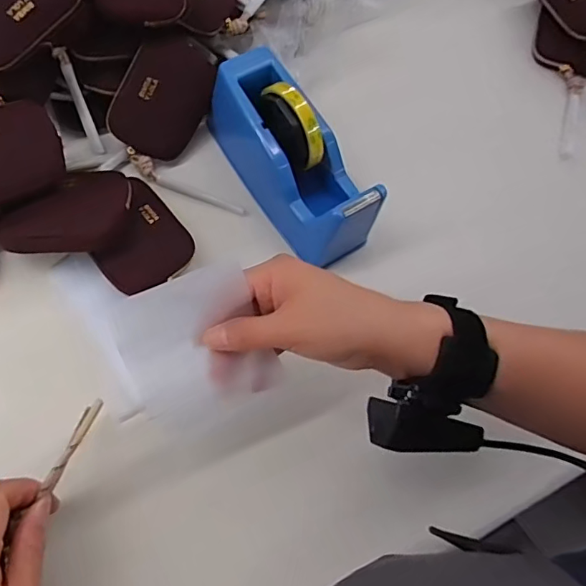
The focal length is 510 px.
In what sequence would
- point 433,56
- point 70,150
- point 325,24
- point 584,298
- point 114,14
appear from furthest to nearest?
point 584,298 > point 433,56 > point 325,24 > point 70,150 > point 114,14

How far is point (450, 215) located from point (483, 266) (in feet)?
0.570

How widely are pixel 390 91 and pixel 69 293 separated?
27.05 inches

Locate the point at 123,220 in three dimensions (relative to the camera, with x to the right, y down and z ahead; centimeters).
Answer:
(-14.8, -6.4, 42.0)

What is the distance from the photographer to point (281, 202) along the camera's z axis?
0.470 m

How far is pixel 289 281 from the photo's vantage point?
334mm

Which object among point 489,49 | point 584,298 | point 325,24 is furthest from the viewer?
point 584,298

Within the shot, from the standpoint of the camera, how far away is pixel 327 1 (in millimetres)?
558

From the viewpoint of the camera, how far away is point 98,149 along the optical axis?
48.7 cm

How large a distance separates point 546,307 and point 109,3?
1282 mm

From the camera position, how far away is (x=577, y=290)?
4.266ft

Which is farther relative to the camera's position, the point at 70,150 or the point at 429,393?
the point at 70,150

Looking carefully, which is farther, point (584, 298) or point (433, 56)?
point (584, 298)

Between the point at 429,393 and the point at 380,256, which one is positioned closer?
the point at 429,393

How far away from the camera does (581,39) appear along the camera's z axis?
621 millimetres

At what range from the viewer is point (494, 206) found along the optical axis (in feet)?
3.967

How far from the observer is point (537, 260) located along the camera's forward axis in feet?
4.200

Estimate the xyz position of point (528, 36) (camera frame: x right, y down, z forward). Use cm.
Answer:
(30.1, -33.7, 66.2)

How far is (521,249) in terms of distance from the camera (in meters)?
1.280

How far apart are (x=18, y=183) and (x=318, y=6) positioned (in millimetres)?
385

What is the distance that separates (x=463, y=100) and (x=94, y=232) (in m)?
0.642

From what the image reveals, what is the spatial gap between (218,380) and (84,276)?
0.175 m

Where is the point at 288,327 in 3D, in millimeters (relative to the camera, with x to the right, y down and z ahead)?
(-5, 19, 327)
